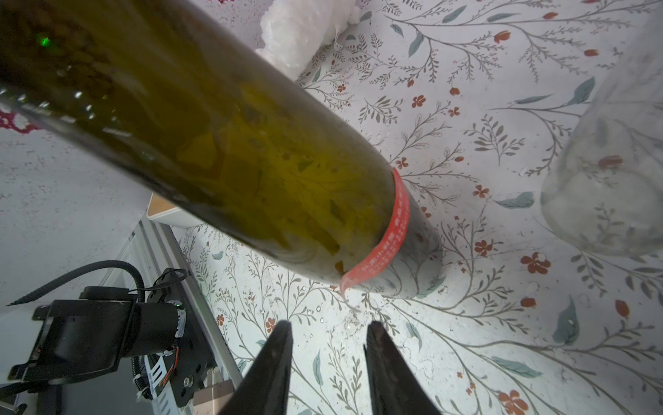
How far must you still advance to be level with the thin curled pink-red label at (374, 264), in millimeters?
About 29 mm
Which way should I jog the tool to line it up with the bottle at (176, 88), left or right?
Left
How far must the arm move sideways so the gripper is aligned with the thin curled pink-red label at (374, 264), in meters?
Right 0.02 m
